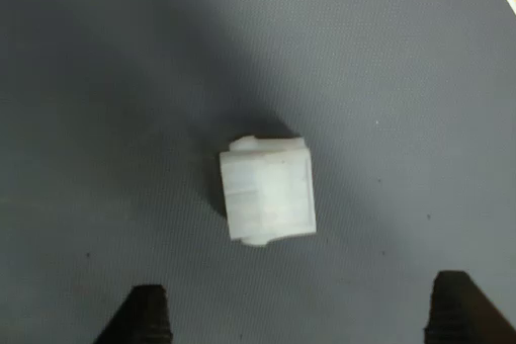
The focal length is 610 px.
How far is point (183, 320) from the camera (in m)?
0.183
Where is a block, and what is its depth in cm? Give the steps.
Position in the image: (269, 188)
Opposite edges: (263, 138), (272, 241)
Span in pixels = √((272 - 263)² + (241 - 138)²) = 103 px
Real span ≈ 2.8 cm
Depth = focal length × real span / span in pixels = 610 × 2.8 / 103 = 16.6 cm
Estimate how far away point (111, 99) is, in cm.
15.9
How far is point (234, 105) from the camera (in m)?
0.164
